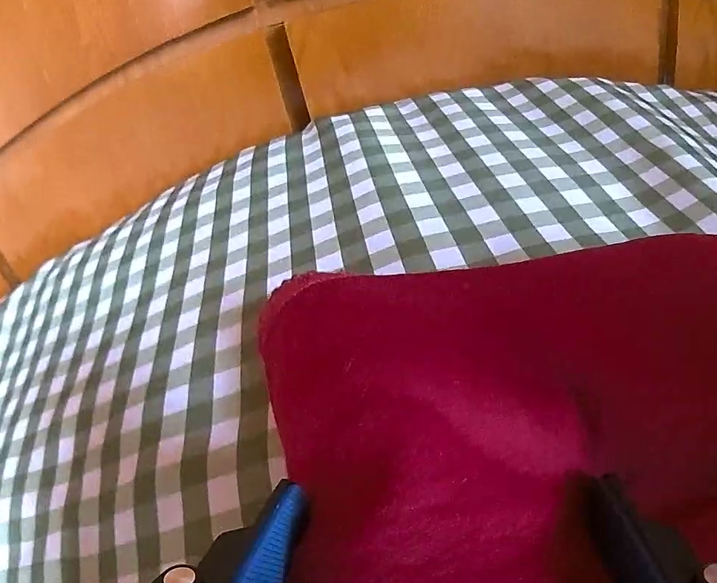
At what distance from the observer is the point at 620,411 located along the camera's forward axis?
100mm

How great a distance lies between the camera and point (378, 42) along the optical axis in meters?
0.357

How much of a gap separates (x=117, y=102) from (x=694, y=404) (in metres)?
0.455

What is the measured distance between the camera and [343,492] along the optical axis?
9.5 centimetres

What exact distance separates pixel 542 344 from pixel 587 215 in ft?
0.455

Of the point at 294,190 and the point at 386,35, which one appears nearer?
the point at 294,190

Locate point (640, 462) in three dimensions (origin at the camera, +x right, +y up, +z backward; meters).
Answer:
(0.070, -0.041, -0.093)

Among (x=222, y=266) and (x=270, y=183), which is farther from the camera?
(x=270, y=183)

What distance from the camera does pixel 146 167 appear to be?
0.398m

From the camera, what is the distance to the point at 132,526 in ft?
0.518

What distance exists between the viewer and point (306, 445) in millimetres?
111

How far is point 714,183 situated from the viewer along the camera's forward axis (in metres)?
0.203

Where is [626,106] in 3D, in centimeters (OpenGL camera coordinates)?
(18.7, 14.7, -27.8)

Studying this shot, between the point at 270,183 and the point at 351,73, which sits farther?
the point at 351,73

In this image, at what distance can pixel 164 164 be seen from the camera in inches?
15.74

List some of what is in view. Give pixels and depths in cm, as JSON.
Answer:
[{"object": "dark red cloth", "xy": [522, 410], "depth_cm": 10.2}, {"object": "green-and-white checked bed cover", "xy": [113, 394], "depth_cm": 22.1}]

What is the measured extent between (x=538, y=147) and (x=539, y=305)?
20.1cm

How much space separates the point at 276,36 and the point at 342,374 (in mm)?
341
